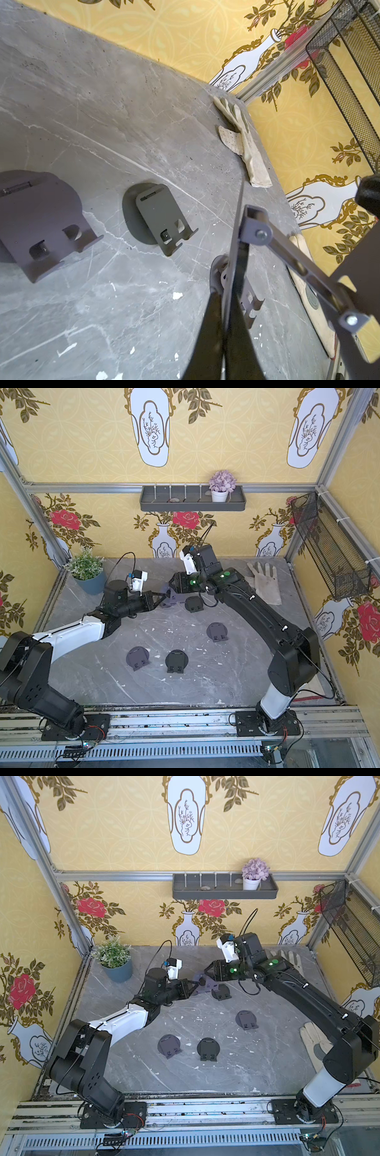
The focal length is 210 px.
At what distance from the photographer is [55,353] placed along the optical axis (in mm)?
195

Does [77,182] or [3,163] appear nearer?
[3,163]

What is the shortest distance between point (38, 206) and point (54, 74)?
174 millimetres

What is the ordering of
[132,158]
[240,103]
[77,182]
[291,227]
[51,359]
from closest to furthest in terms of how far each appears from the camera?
[51,359] < [77,182] < [132,158] < [291,227] < [240,103]

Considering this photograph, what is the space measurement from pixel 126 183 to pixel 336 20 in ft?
2.091

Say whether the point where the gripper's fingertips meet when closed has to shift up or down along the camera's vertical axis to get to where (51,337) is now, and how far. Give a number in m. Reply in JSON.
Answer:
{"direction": "down", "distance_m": 0.066}

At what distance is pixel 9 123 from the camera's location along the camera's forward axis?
9.44 inches

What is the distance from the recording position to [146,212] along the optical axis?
279mm

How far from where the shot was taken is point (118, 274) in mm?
248

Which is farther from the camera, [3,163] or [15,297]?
[3,163]

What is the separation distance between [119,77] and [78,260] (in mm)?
276

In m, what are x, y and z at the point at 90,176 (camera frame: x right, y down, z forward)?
(-0.116, -0.016, 0.272)

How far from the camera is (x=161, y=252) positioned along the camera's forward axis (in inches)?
11.46

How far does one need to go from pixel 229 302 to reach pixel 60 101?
303mm

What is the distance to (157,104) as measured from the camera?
0.403 meters

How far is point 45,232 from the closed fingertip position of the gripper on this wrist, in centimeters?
17.8

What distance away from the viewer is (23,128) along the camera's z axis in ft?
0.807

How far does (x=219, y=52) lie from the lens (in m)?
0.531

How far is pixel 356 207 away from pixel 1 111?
2.491 feet

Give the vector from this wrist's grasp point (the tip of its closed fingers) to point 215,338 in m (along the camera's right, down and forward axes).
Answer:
(-0.004, -0.004, -0.027)

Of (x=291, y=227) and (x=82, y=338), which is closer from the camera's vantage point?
(x=82, y=338)

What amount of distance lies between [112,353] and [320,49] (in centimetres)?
77.9

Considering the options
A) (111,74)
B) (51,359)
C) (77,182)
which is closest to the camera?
(51,359)

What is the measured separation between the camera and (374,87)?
447 millimetres

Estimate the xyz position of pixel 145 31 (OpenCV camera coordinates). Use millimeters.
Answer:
(-83, -288, 421)

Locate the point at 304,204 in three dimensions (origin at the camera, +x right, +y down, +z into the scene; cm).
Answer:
(37.8, 4.5, 65.9)

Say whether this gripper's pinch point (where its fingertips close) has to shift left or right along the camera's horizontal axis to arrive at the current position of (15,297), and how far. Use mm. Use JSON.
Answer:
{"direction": "left", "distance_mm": 151}
